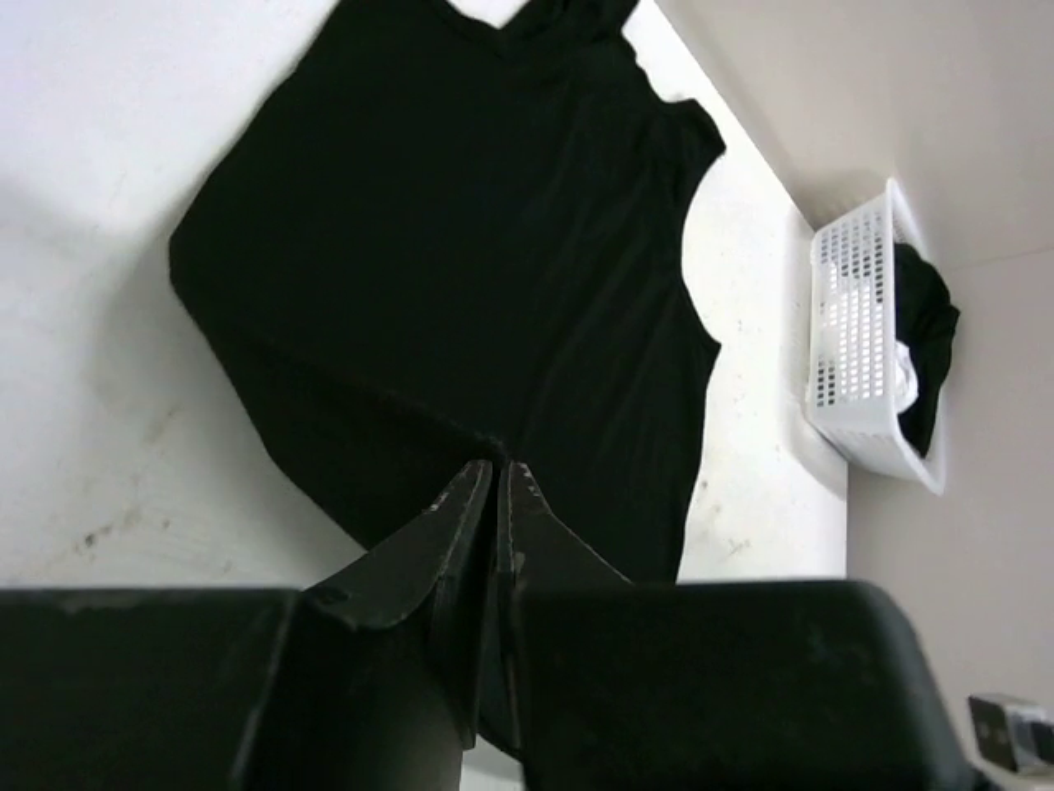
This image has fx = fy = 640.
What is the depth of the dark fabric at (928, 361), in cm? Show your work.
Actual size ≈ 24.3 cm
Endpoints: (926, 263), (931, 443)
Apparent size = √((931 − 926)² + (443 − 263)²) = 180 px
Depth = focal length × actual size ÷ apparent size = 640 × 24.3 ÷ 180 = 86.4 cm
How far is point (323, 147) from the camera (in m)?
0.327
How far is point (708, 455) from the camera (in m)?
0.586
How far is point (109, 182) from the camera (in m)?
0.256
